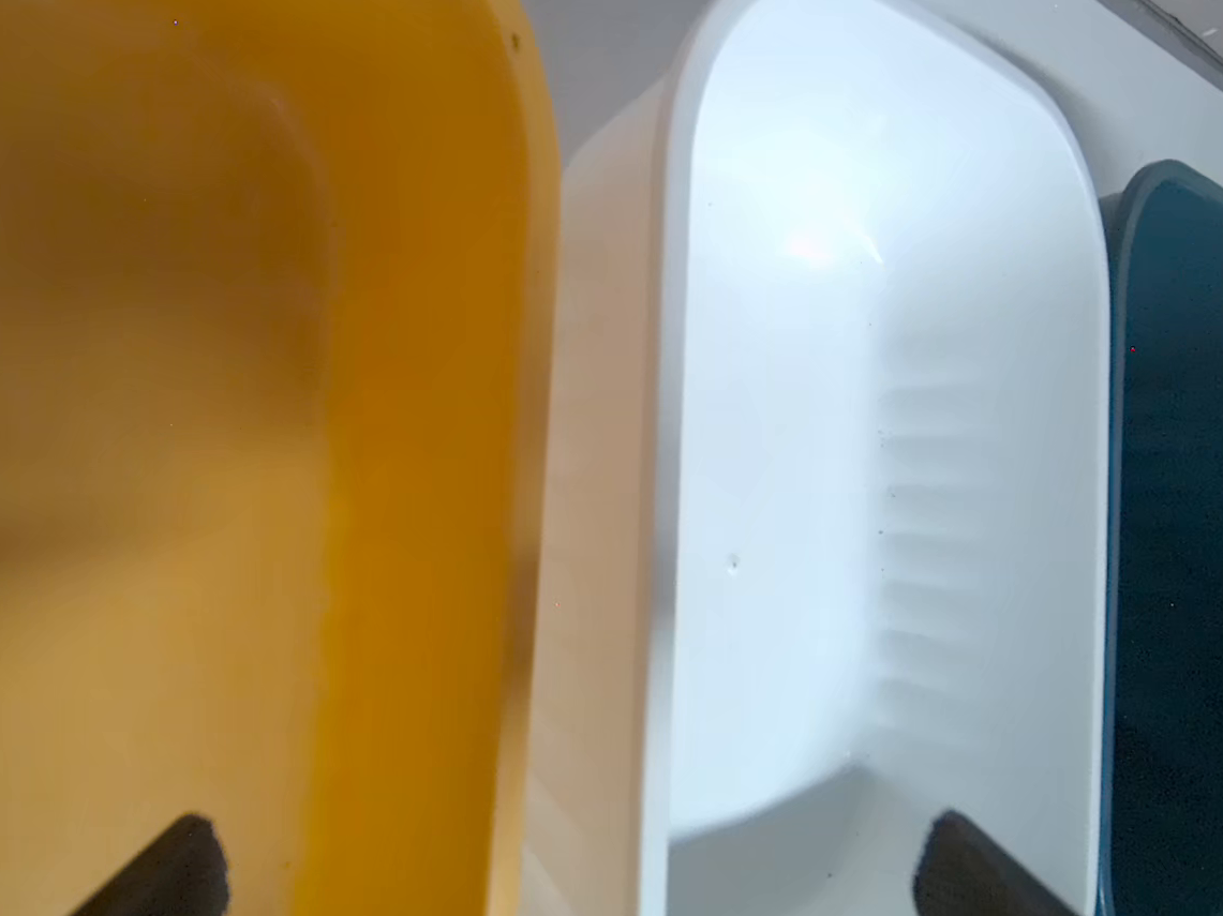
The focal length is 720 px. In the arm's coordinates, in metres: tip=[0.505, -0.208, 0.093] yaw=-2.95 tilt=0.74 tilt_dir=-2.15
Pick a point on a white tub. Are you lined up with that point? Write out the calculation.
White tub: pixel (876, 365)
Going straight down, the gripper lands at: (500, 804)
Offset right in the image ≈ 0.171 m
Offset up in the image ≈ 0.079 m
Image right, in the arm's axes = (cos(yaw), sin(yaw)) = (cos(-2.95), sin(-2.95)) = (-0.982, -0.190)
Image up, in the arm's axes = (-sin(yaw), cos(yaw)) = (0.190, -0.982)
Move = offset right × image right + offset up × image up = 0.171 × (-0.982, -0.190) + 0.079 × (0.190, -0.982) = (-0.153, -0.110) m
Target = tip + move = (0.505, -0.208) + (-0.153, -0.110) = (0.352, -0.318) m
Distance to move = √((-0.153)² + (-0.110)²) = 0.188 m
Lined up (within 0.02 m)? 0.188 ≥ 0.02, so no
